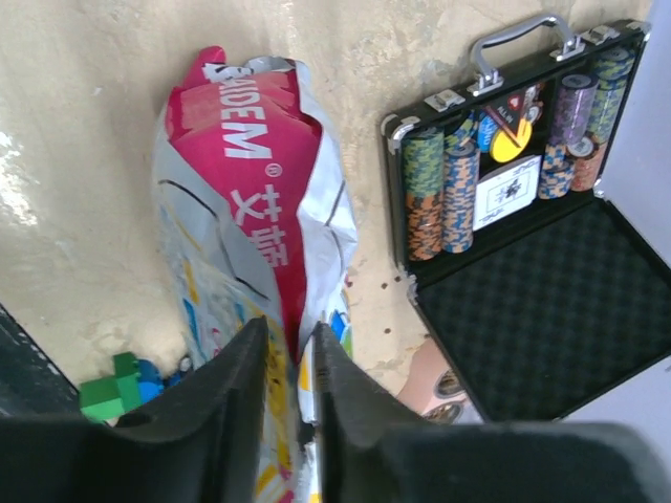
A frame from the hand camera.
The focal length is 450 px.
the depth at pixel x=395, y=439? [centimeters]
Maybe 3.3 cm.

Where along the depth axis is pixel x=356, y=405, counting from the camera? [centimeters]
I'd estimate 8.2 cm.

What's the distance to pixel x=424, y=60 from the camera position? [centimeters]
41.0 cm, roughly.

